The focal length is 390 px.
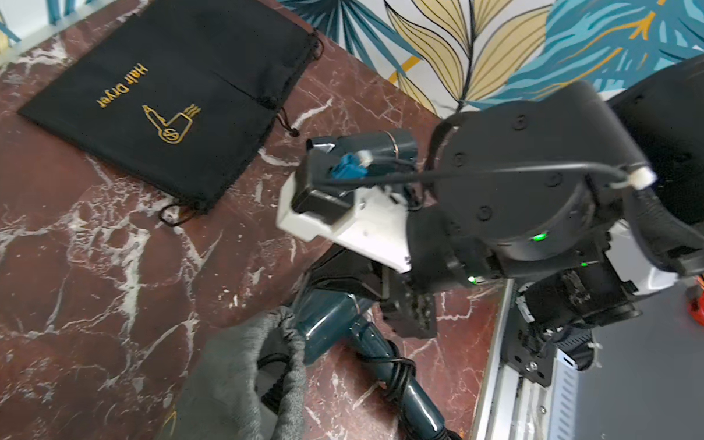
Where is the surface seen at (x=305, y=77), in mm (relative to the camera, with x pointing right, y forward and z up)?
(-81, 655, 219)

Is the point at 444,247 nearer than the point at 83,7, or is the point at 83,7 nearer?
the point at 444,247

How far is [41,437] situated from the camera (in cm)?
28.3

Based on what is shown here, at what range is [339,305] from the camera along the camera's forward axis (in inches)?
16.04

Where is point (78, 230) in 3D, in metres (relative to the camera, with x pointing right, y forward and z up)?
(-0.294, 0.375, -0.010)

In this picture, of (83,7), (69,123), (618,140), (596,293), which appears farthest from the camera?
(83,7)

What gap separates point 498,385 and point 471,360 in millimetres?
43

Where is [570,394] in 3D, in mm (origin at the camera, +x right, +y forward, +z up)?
(284, 573, -221)

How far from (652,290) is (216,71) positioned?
1.901 feet

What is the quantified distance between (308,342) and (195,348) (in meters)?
0.118

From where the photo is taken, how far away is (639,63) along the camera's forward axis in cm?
67.4

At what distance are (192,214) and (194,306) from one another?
10.6 cm

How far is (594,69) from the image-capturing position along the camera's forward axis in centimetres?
69.6

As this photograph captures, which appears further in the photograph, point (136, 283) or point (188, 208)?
point (188, 208)

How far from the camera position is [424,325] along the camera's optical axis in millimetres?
285

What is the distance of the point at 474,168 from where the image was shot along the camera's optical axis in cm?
19.4

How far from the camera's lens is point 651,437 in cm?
59.6

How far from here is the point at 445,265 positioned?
266 millimetres

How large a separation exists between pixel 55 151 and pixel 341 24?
561mm

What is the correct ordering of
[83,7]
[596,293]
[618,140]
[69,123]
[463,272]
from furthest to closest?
[83,7] > [596,293] > [69,123] > [463,272] > [618,140]

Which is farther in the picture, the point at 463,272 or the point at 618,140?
the point at 463,272

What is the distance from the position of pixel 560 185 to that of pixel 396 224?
108 millimetres

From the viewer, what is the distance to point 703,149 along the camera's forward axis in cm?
21.7
